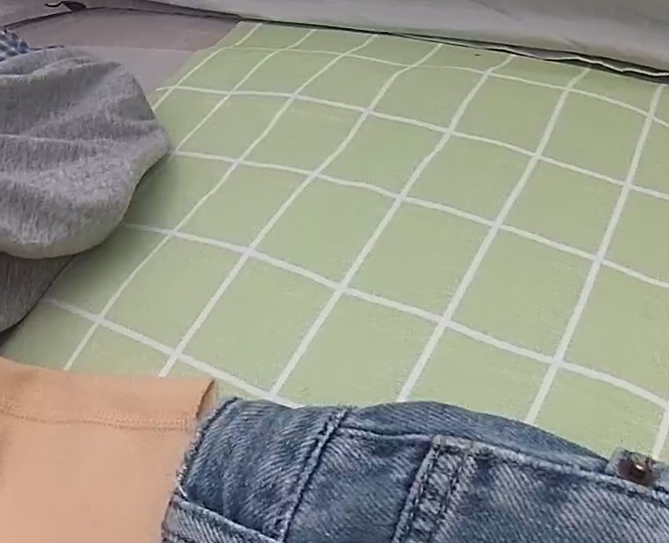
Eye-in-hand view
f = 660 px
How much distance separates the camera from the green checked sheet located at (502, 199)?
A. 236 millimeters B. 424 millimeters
A. 236 millimeters
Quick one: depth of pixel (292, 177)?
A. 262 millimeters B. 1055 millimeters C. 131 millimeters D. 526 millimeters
A. 262 millimeters
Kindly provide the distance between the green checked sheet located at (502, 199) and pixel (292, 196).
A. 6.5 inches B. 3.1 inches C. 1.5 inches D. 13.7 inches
B. 3.1 inches
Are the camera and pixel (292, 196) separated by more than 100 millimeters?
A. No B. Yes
B. Yes
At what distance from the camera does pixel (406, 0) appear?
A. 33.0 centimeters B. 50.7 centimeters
A. 33.0 centimeters
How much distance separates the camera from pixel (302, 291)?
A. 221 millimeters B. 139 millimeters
A. 221 millimeters
